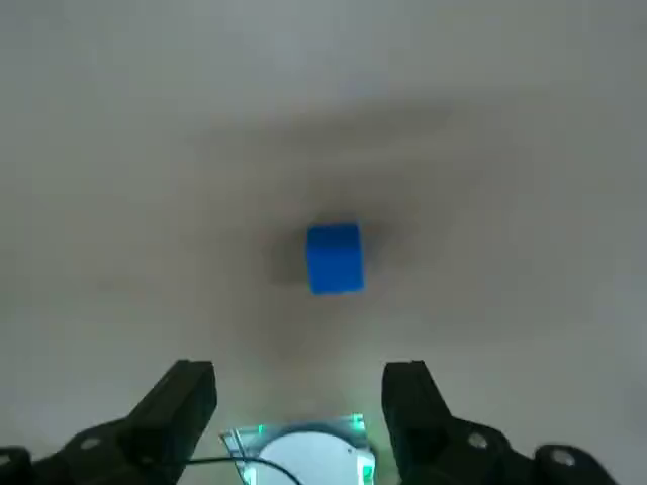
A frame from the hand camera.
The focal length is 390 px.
Between the spot at [175, 220] and the spot at [119, 265], what's the distance, in centimetres? Tell me briefly. Straight line: 8.4 cm.
From this vantage point, how far off is the spot at [358, 141], in centimetres? Tell me briefly. 34.7 cm.
Estimate the distance from the camera to the spot at [170, 259]. Measure in centimetres. Tell me briefly. About 40.1 cm from the camera.
Please tell me the depth of the spot at [266, 274] as seen from the camera. Measure in centimetres. Tell me briefly. Estimated at 41.2 cm.
dist the spot at [266, 274] to the spot at [19, 278], in centimetres? Tell me briefly. About 26.2 cm, straight-line.
Compute the depth of the spot at [80, 271] in camera coordinates. Measure in centimetres. Tell me briefly. Depth: 40.7 cm.
